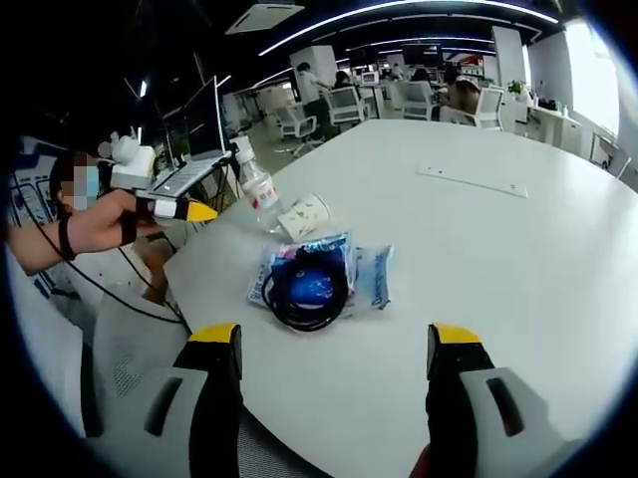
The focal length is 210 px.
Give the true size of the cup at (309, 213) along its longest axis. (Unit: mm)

I'd put the cup at (309, 213) at 84 mm.

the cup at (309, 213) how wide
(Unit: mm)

Just about 60 mm.

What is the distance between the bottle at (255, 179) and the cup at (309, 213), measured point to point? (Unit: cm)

They're about 11.4 cm apart.

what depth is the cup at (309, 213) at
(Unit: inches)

About 14.1 in from the camera.

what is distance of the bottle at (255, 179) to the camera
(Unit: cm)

34.8 cm or so.

